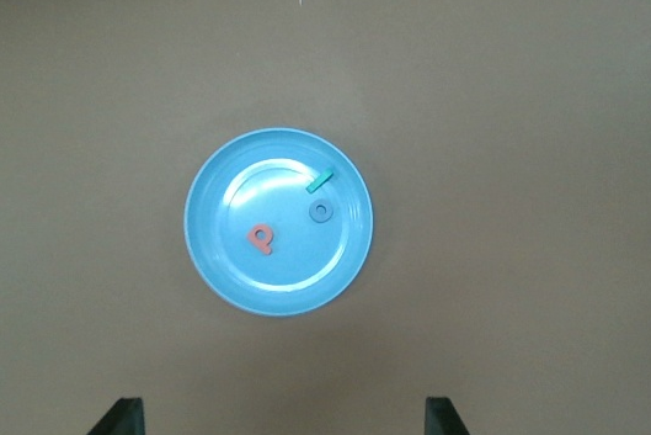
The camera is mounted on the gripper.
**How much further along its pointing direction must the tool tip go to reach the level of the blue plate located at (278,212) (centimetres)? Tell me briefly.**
It's 36.1 cm.

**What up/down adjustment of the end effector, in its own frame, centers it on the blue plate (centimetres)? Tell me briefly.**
Moving 4.7 cm up aligns it.

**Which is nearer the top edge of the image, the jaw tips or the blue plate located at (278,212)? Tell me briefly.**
The blue plate located at (278,212) is closer to the top edge than the jaw tips.

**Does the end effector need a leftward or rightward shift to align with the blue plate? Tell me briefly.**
I'm going with left.

